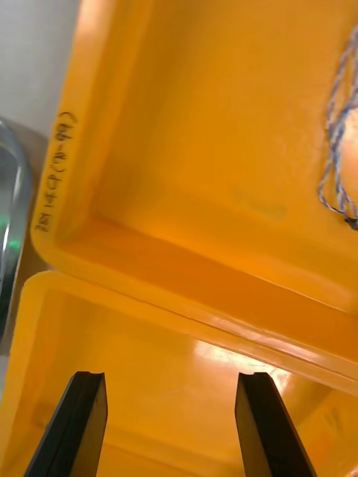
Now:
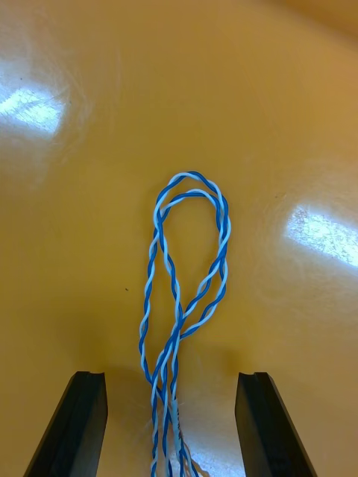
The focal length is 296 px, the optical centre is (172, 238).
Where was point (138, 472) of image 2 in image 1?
[312, 192]
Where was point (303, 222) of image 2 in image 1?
out of view
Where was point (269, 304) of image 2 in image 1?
out of view
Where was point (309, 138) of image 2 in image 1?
out of view
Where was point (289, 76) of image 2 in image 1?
out of view
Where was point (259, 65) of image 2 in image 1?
out of view
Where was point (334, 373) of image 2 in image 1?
out of view
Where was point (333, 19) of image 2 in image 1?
out of view
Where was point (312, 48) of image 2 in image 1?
out of view
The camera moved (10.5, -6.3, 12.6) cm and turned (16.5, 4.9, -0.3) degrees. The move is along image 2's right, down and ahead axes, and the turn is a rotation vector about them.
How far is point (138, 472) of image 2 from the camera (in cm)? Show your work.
In image 1: (312, 192)
Lens distortion: too large to triangulate
Estimated depth ≈ 11.9 cm
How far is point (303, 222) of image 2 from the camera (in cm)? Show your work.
In image 1: out of view, so can't triangulate
Estimated depth ≈ 10.5 cm
